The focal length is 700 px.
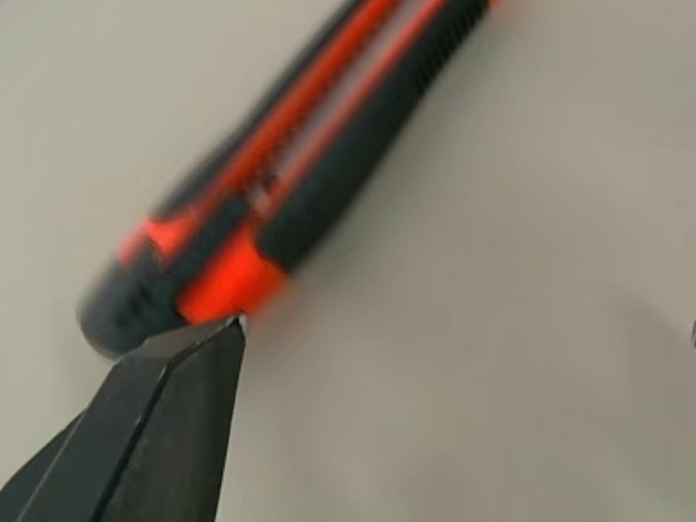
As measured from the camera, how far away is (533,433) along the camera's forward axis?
0.13m

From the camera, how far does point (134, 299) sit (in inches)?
6.53

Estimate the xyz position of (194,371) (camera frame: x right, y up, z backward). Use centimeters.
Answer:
(-1.8, -1.3, -8.4)

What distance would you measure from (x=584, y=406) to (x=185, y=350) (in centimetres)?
8.1

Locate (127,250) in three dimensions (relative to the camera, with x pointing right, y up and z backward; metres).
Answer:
(-0.054, 0.002, -0.177)

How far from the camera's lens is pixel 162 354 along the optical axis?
8.2 centimetres

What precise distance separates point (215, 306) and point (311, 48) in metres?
0.07

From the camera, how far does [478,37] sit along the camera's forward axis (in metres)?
0.17

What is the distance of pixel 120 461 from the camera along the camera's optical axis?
65 mm

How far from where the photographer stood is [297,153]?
17.7cm

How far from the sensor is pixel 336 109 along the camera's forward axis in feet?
0.58

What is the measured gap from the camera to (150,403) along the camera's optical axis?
0.235ft

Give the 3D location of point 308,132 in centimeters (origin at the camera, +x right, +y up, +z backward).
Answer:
(-1.0, 3.2, -17.8)

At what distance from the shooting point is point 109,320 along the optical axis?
0.17 m

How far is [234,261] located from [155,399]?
0.311ft
